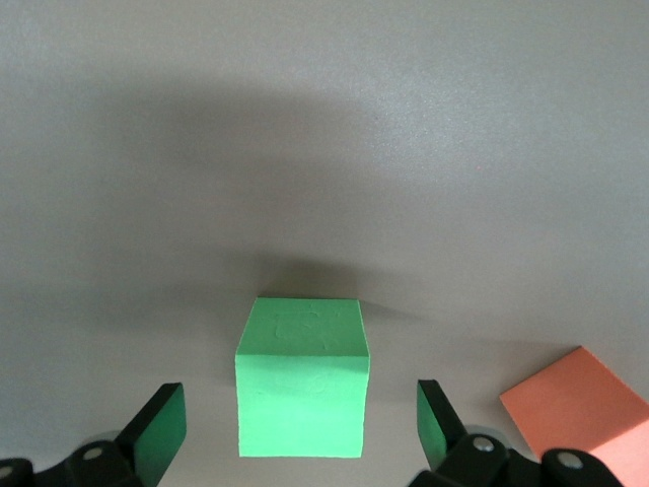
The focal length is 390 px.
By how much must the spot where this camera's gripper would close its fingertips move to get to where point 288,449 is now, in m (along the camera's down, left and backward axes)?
(0.041, 0.008, -0.028)

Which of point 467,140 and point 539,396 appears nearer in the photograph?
point 467,140

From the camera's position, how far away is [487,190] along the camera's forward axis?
0.21m

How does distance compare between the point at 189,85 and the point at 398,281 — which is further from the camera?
the point at 398,281

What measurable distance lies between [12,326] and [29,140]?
4.46 inches

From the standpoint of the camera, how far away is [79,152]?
0.667 ft

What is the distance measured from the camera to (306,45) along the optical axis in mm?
189

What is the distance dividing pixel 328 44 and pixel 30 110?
0.503 ft

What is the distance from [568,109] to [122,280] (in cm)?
25.9

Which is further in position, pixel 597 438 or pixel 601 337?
pixel 601 337

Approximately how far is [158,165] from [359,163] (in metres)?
0.11

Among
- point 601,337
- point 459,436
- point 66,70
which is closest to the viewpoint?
point 459,436

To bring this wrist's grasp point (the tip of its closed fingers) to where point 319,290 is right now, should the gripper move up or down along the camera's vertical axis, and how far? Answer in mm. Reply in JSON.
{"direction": "up", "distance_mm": 33}

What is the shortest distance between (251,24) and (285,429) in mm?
195

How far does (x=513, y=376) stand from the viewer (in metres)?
0.25

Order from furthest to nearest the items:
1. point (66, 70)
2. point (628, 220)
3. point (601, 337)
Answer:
point (601, 337), point (628, 220), point (66, 70)

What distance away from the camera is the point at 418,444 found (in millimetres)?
264

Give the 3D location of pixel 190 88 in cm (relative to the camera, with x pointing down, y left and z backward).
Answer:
(-7.8, 6.8, -19.5)

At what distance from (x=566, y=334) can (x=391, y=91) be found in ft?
0.59

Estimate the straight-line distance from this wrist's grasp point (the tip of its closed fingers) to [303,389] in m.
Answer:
0.02

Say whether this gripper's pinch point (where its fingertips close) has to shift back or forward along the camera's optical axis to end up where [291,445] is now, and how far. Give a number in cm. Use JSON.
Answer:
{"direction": "forward", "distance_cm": 2.7}

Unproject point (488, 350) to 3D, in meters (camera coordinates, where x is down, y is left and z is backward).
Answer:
(0.065, -0.100, -0.241)

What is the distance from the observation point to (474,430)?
25.8 cm

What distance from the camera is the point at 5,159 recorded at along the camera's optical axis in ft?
0.67

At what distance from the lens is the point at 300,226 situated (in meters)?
0.22

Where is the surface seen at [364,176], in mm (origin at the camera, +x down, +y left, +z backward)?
(-37, -20, -209)

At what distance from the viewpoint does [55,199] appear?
211 millimetres
